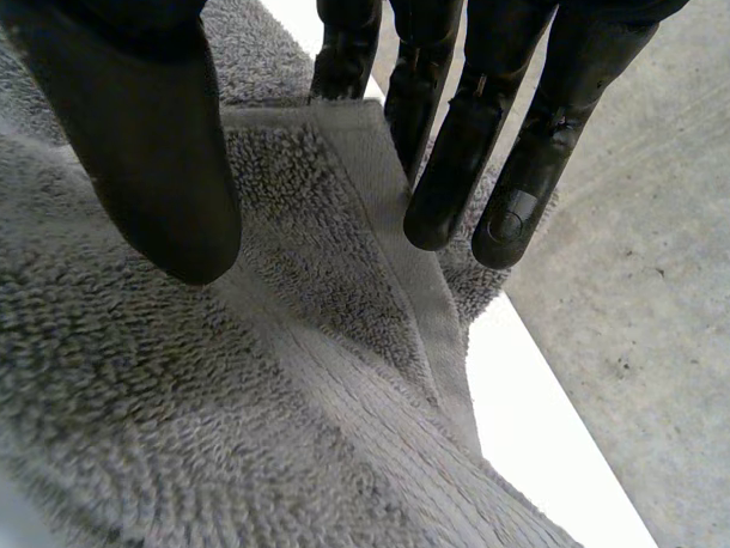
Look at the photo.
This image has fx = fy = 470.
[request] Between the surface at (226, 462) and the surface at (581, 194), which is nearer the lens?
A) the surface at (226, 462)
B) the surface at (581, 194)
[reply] A) the surface at (226, 462)
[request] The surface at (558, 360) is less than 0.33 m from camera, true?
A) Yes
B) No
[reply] B) No
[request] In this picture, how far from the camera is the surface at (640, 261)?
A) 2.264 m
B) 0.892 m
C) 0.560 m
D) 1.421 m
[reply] C) 0.560 m
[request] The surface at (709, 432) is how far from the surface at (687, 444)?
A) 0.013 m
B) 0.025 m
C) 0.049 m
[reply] B) 0.025 m
